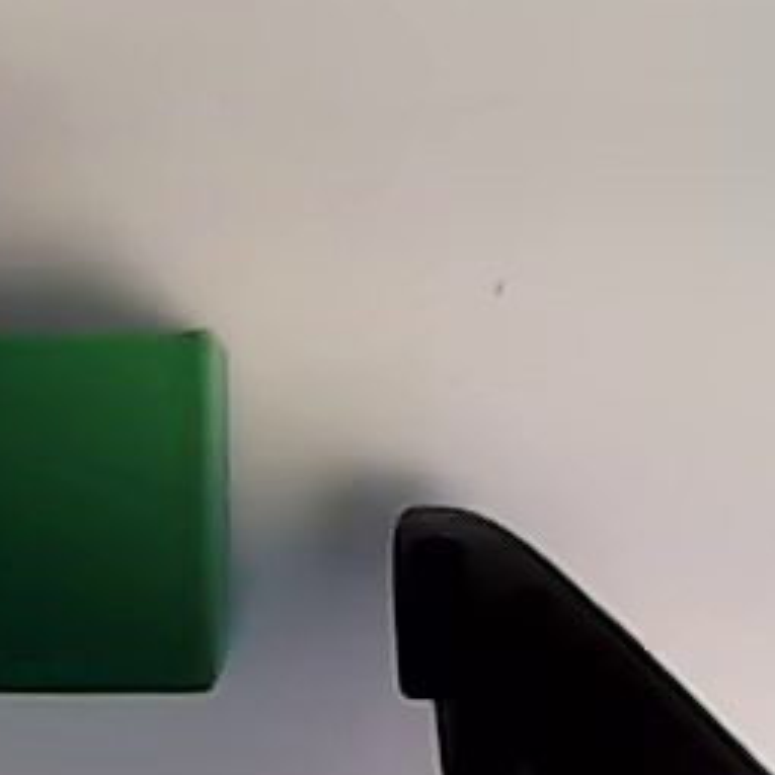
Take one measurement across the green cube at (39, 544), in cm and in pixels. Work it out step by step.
Real span ≈ 2.0 cm
Opposite edges: (39, 332), (39, 694)
Span in pixels = 694 − 332 = 362 px
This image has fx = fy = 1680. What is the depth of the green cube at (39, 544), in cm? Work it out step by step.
Depth = focal length × real span ÷ span in pixels = 1680 × 2.0 ÷ 362 = 9.3 cm
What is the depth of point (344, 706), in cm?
10.5
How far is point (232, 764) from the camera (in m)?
0.105
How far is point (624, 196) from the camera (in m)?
0.110
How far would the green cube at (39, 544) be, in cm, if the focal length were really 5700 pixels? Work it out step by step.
Depth = focal length × real span ÷ span in pixels = 5700 × 2.0 ÷ 362 = 31.5 cm
